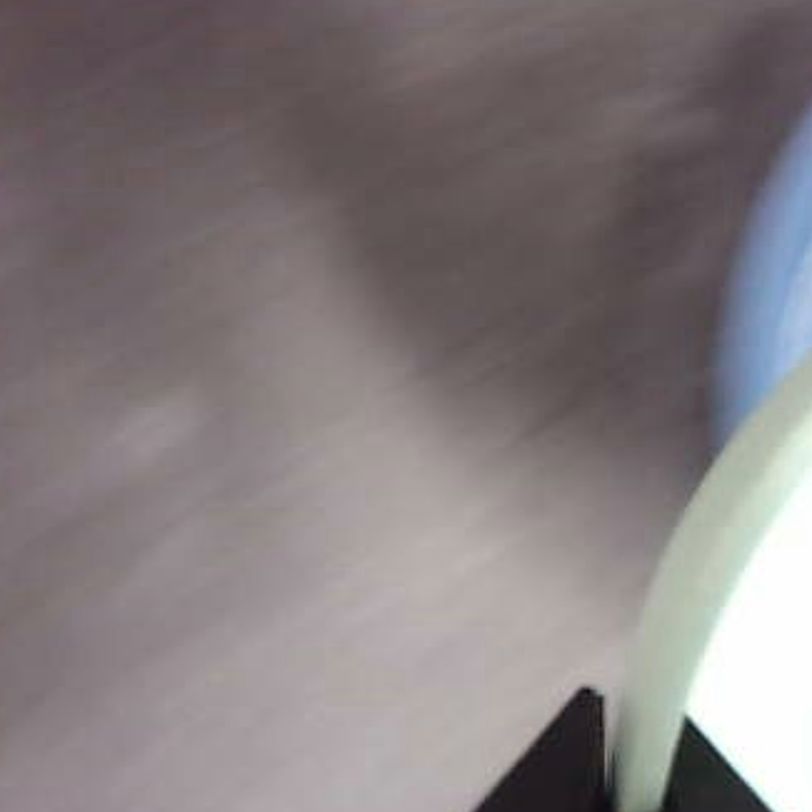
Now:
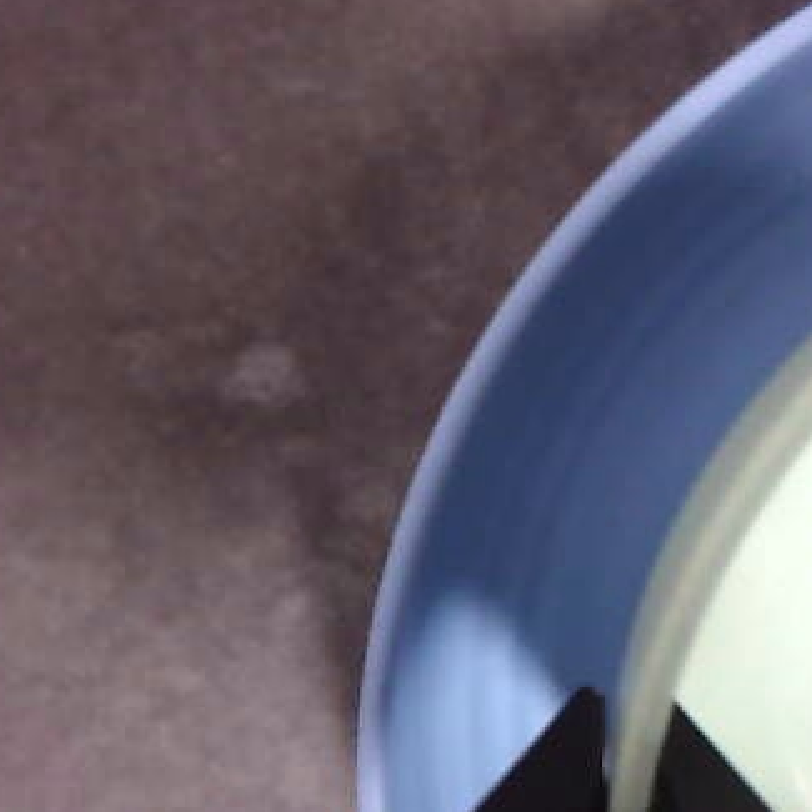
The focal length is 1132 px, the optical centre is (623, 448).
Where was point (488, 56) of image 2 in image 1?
out of view
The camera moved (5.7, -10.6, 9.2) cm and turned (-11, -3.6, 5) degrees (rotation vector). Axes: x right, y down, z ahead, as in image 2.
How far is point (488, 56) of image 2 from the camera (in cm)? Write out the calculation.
Same point in image 1: out of view, so can't triangulate
Estimated depth ≈ 14.2 cm
